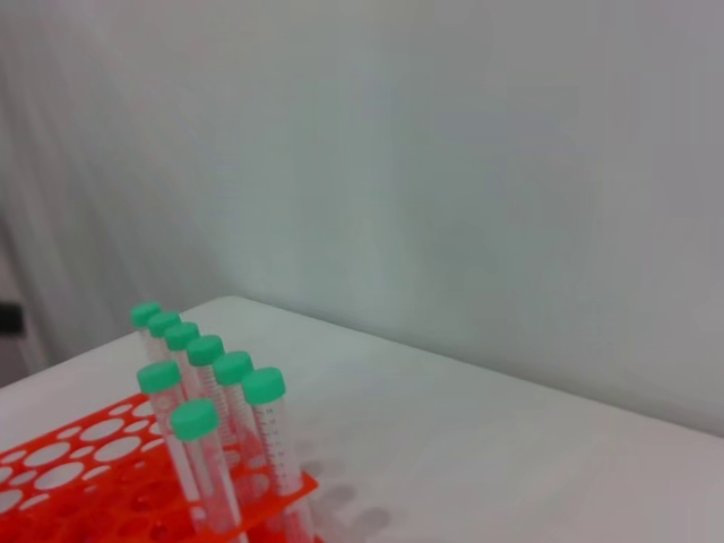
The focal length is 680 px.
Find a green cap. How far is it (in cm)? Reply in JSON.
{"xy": [195, 419], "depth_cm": 32.3}
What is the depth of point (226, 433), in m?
0.397
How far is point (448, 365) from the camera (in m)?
0.572
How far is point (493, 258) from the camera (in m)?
0.518
